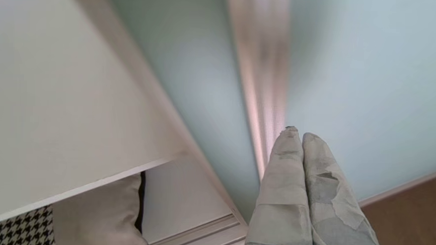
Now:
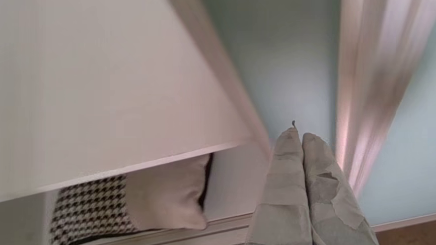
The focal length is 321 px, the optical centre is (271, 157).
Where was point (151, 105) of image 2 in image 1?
[78, 131]
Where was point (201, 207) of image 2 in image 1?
[139, 230]
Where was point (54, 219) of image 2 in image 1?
out of view
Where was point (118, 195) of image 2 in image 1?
[45, 232]
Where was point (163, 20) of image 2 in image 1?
[81, 50]
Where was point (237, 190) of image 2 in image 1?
[173, 209]
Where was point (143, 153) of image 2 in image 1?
[75, 178]
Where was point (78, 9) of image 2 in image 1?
out of view
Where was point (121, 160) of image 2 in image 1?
[53, 188]
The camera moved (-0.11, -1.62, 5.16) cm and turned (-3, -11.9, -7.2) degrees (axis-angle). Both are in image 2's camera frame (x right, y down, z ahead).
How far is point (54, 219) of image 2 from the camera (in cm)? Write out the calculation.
In image 1: out of view, so can't triangulate
Depth by eye ≈ 79.5 cm
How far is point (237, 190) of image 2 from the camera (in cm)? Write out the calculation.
In image 1: (173, 209)
Lens distortion: small
Corrected for the turn = (173, 209) rotated by (3, 11.9, 7.2) degrees = (238, 182)
Disparity in y = 182 − 190 = -8 px, too small to triangulate
Depth by eye ≈ 86.9 cm
